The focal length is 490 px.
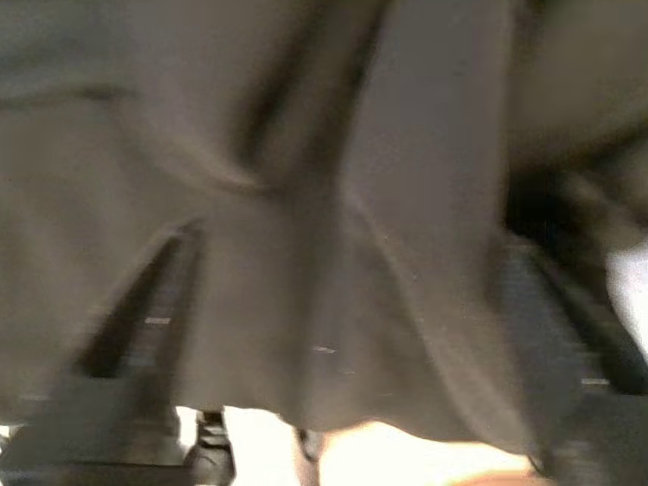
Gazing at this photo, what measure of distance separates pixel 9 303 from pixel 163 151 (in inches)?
5.80

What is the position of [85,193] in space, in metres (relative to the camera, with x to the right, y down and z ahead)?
(-0.135, -0.028, 0.269)

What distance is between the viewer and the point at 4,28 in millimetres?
234

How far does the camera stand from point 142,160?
261 mm

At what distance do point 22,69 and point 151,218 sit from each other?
0.097 m

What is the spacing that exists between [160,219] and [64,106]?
3.02 inches

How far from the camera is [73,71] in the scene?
23.9 cm

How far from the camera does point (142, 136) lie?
9.81 inches

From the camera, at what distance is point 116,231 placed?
0.271m

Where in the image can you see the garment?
(303, 205)

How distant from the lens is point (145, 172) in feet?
0.862

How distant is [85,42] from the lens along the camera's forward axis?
0.769ft

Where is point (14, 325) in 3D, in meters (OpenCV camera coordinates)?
(-0.194, 0.051, 0.295)

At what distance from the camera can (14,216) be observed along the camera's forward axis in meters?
0.273
